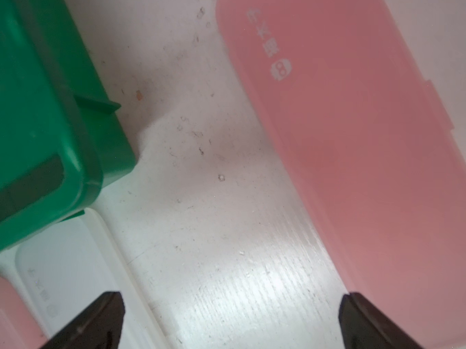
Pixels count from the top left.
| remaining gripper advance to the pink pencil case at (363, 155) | 3in |
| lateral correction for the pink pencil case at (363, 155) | right |
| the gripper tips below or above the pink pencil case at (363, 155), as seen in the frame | below |
